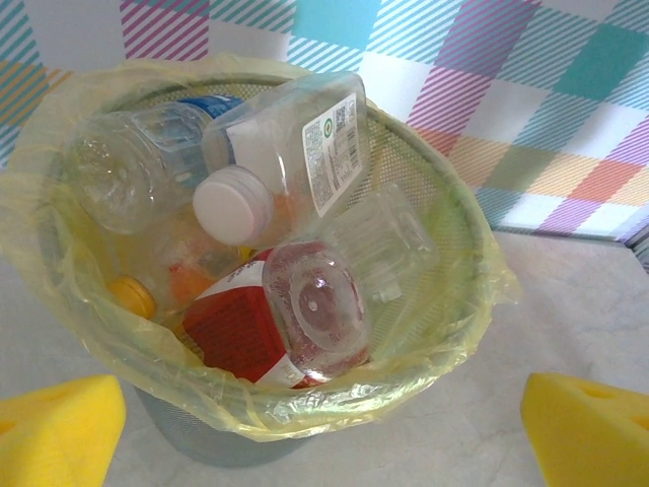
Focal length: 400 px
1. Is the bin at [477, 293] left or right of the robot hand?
Right.
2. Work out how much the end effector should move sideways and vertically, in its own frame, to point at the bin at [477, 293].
Right 8.8 cm / down 5.0 cm.
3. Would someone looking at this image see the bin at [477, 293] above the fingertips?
Yep.
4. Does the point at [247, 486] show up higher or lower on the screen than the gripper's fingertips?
Lower.
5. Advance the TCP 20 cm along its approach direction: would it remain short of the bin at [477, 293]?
Nope.
